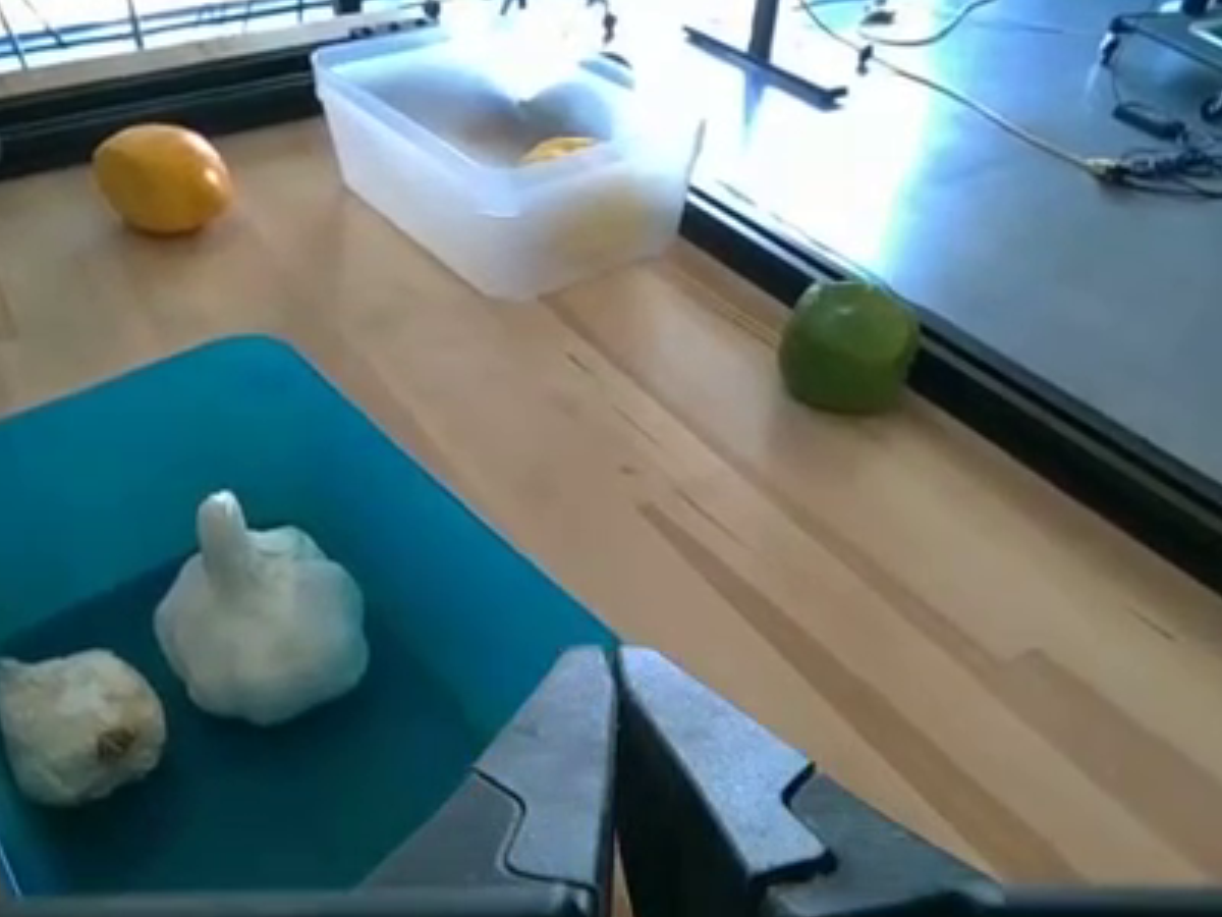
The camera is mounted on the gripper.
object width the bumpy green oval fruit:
1.9 inches
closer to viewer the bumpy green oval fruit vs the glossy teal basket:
the glossy teal basket
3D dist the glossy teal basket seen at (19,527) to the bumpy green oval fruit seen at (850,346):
11.4 inches
